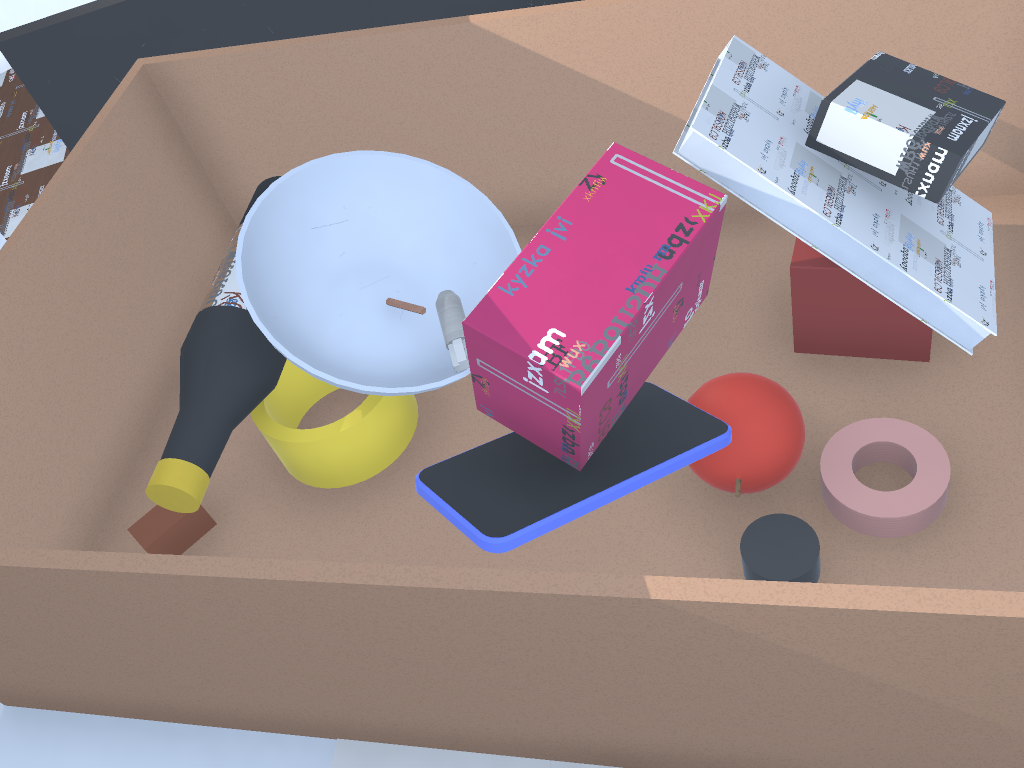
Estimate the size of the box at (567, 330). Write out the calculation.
True size ≈ 14.2 cm
Edge pixels: (501, 423), (681, 174)
Size in the image = √((681 - 501)² + (423 - 174)²) = 307 px
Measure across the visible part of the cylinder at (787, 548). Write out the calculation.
True size ≈ 3.8 cm
Edge pixels: (740, 548), (819, 548)
Size in the image = 819 - 740 = 79 px
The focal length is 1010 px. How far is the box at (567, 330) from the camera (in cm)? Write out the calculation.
Depth = focal length × true size / size in the image = 1010 × 14.2 / 307 = 46.7 cm
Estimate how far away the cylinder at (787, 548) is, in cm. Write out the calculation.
Depth = focal length × true size / size in the image = 1010 × 3.8 / 79 = 48.6 cm
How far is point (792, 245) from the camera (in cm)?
67.2
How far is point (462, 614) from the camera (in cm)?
38.0
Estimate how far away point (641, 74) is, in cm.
63.5
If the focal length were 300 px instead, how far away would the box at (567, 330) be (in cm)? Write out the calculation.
Depth = focal length × true size / size in the image = 300 × 14.2 / 307 = 13.9 cm
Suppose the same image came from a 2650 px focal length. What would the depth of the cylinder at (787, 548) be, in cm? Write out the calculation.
Depth = focal length × true size / size in the image = 2650 × 3.8 / 79 = 127.5 cm
